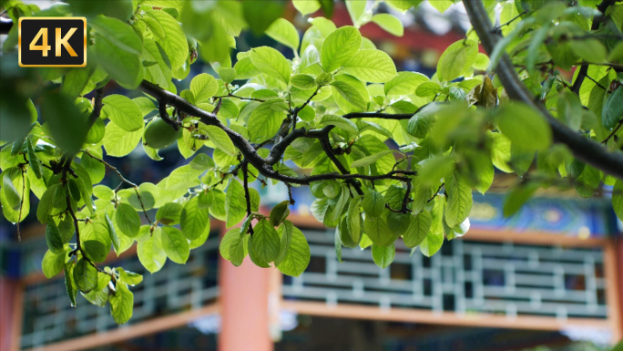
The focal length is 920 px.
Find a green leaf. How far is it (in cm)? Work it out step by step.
Pixel: (118, 50)
Edge pixels: (102, 17), (135, 87)
Span in pixels = sqrt((135 - 102)^2 + (87 - 17)^2) = 77 px
Real span ≈ 7.6 cm
Depth = focal length * real span / span in pixels = 920 * 7.6 / 77 = 90.8 cm
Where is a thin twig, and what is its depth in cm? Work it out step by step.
Pixel: (247, 192)
Edge pixels: (243, 160), (251, 234)
Span in pixels = sqrt((251 - 243)^2 + (234 - 160)^2) = 74 px
Real span ≈ 9.6 cm
Depth = focal length * real span / span in pixels = 920 * 9.6 / 74 = 119.4 cm
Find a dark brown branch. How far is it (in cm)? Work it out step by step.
Pixel: (247, 146)
Edge pixels: (139, 86), (402, 179)
Span in pixels = sqrt((402 - 139)^2 + (179 - 86)^2) = 279 px
Real span ≈ 34.9 cm
Depth = focal length * real span / span in pixels = 920 * 34.9 / 279 = 115.1 cm
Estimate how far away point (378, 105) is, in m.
1.291
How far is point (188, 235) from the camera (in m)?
1.321
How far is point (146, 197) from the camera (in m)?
1.327
